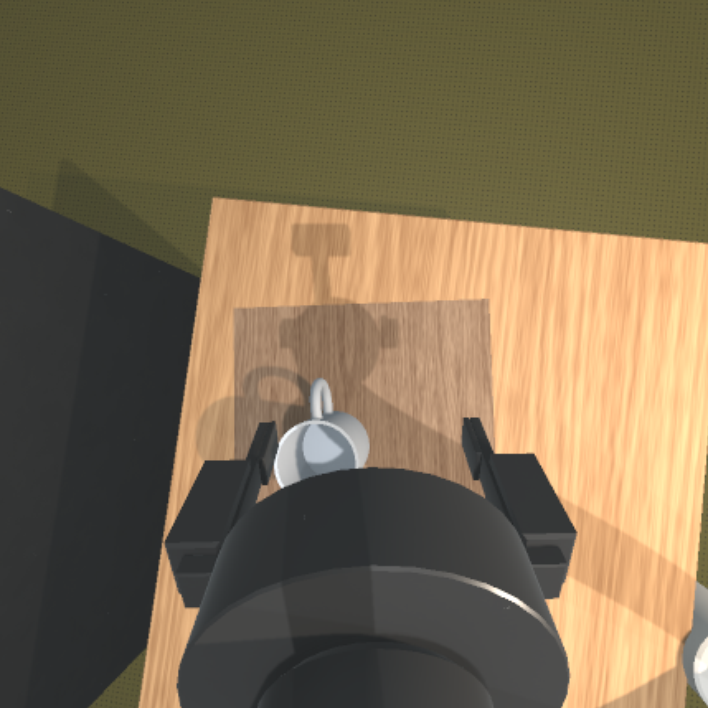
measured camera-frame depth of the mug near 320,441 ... 0.5 meters
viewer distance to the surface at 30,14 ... 1.5 meters
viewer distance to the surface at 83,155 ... 1.5 meters
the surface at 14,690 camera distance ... 0.8 meters
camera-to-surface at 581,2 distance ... 1.3 meters
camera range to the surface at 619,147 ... 1.2 meters
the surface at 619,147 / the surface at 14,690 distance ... 1.8 meters
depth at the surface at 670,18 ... 1.2 meters
